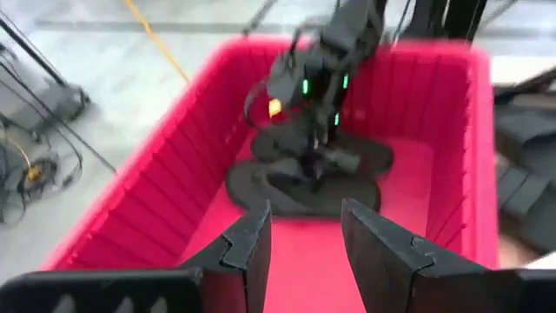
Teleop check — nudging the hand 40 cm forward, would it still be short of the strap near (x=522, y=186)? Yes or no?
No
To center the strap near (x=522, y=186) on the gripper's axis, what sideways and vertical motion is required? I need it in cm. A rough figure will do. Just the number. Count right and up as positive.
(34, -12)
